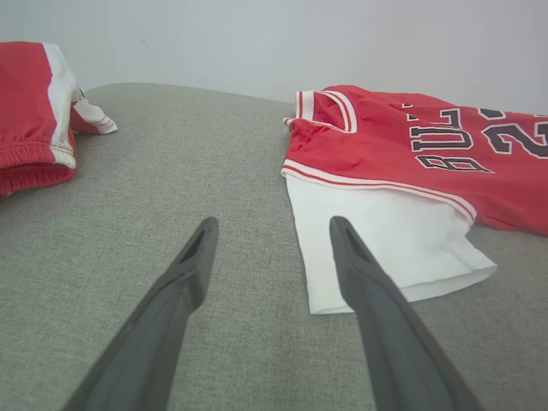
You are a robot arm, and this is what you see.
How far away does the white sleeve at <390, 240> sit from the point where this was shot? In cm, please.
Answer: Around 20.4 cm.
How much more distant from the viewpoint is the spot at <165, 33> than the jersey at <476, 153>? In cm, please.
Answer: The spot at <165, 33> sits 27.7 cm further back.
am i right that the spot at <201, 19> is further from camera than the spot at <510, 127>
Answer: yep
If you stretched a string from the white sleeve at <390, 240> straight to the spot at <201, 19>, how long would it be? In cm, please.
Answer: Approximately 56.4 cm.
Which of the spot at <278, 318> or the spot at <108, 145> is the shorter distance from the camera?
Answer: That would be the spot at <278, 318>.
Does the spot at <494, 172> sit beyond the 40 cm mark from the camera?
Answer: nope
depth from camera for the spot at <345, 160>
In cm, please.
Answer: Roughly 26.0 cm.
